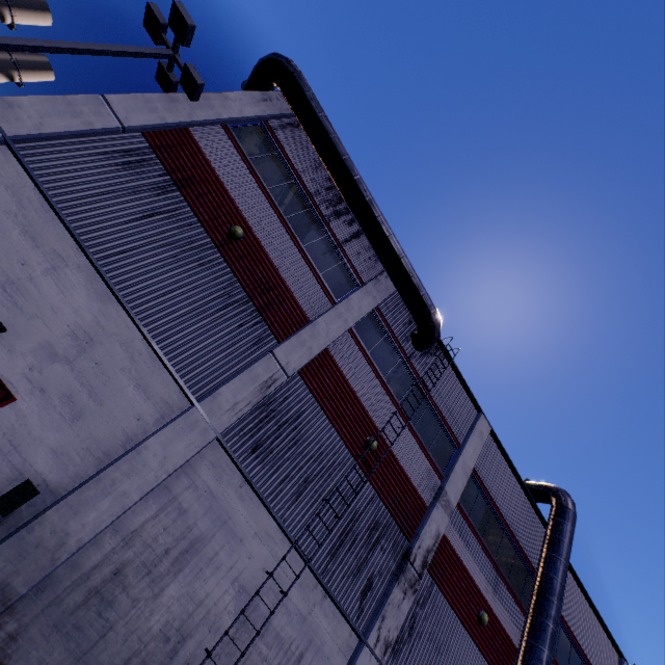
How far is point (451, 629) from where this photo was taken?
445 inches

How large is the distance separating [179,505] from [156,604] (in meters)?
1.81

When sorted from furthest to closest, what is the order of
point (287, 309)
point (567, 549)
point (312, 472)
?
point (567, 549) → point (287, 309) → point (312, 472)

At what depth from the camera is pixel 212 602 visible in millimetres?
7398

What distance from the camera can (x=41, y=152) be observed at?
25.1ft

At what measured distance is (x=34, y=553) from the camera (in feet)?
19.1

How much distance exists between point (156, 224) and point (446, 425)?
41.7ft

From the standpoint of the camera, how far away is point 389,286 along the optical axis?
1373 centimetres

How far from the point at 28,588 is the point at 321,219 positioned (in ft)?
39.7

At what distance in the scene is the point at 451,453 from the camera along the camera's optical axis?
1390 centimetres

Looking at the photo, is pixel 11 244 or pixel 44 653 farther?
pixel 11 244

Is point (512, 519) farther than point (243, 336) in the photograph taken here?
Yes

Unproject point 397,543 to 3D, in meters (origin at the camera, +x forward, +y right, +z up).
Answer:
(10.86, 2.12, -6.91)

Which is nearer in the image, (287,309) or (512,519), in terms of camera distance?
(287,309)

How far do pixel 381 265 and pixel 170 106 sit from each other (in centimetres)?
896

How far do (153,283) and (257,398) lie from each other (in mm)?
3971

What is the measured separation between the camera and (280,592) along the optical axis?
8.30m

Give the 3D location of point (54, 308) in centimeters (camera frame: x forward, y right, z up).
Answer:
(706, -590, 52)

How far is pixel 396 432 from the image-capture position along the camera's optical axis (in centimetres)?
1173

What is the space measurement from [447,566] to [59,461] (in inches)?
488

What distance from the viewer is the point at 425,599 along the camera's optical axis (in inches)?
432

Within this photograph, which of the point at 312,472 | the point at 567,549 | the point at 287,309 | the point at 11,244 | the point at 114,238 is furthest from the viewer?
the point at 567,549

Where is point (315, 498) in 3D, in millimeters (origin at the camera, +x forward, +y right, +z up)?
(9531, -491, -4751)
